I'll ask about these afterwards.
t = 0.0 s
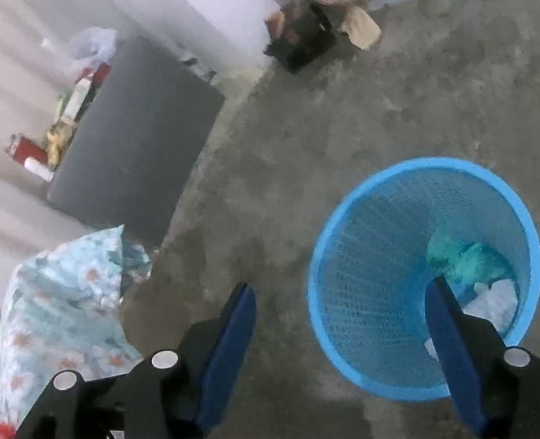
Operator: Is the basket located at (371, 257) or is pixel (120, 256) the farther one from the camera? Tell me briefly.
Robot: That would be pixel (120, 256).
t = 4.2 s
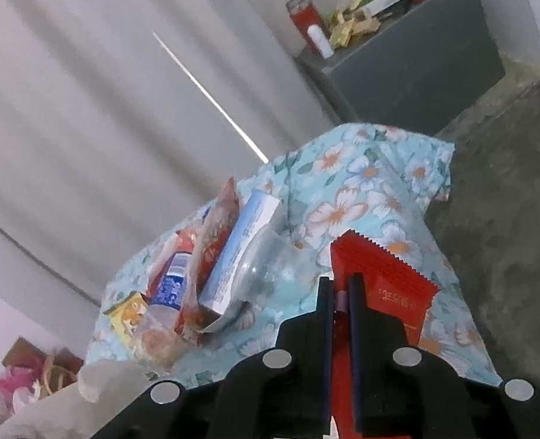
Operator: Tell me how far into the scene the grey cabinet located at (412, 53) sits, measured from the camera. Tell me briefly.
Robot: About 34.9 in from the camera.
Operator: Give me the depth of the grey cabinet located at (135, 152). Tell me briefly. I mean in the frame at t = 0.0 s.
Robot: It's roughly 39.9 in from the lens.
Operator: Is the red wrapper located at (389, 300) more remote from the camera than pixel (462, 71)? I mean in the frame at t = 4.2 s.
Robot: no
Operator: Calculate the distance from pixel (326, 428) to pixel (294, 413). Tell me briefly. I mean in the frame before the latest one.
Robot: 2.9 in or so.
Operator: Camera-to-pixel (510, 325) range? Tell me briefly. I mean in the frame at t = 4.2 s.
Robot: It's roughly 23.4 in from the lens.
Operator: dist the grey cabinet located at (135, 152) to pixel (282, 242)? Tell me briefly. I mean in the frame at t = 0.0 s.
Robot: Around 21.5 in.
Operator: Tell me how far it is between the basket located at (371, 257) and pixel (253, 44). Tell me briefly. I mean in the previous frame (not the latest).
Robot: Straight line: 35.1 in.
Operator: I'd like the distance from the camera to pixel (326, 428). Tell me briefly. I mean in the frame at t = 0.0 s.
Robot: Looks like 21.6 in.
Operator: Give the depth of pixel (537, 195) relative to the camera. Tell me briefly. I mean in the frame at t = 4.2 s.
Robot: I'd estimate 27.5 in.
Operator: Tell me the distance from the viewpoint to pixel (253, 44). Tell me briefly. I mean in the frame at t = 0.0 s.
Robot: It's roughly 42.3 in from the lens.
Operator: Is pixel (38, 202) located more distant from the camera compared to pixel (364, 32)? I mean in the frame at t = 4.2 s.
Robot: yes
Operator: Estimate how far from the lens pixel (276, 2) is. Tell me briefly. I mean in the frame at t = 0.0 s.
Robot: It's about 40.6 in away.
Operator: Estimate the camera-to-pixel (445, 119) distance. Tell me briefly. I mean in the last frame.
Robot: Pixel (445, 119) sits about 40.7 in away.
